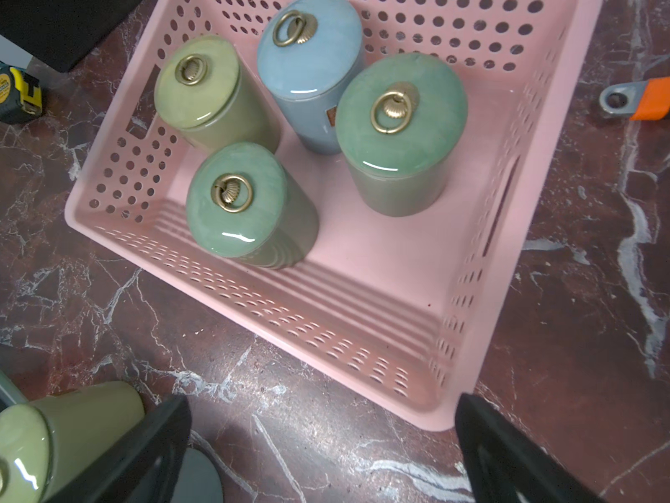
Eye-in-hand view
Depth-wise, along the approach, the pale green canister at pixel (209, 100) lies in front of the fingers by 7in.
Horizontally, the pale green canister at pixel (209, 100) is offset from the gripper to the left.
The lateral shift required before the jaws line up with the pink basket at pixel (385, 309) is 2in right.
The in-plane displacement between the gripper axis and the blue canister at pixel (309, 47) amounts to 0in left and 5in up.
For the fingertips to be even with the blue canister at pixel (309, 47), the arm must advance 7in.
Measured in the wrist cam image, the pale green canister at pixel (209, 100)'s vertical distance from the end effector's aim line is 3in up.
